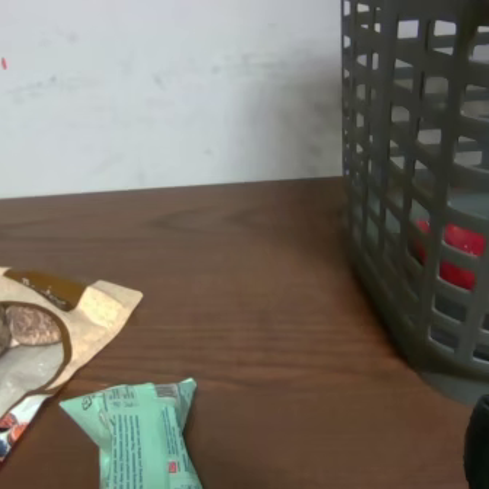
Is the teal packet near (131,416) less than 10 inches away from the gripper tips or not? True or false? true
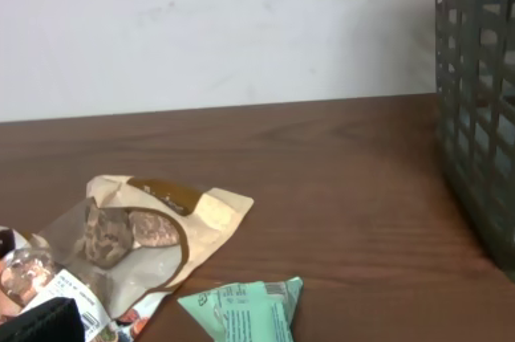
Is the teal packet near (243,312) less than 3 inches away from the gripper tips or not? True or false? false
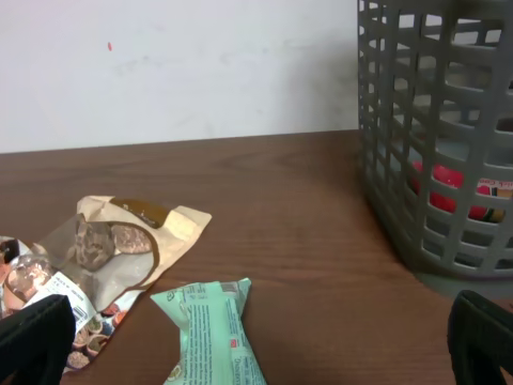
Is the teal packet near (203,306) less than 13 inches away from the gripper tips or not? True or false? true
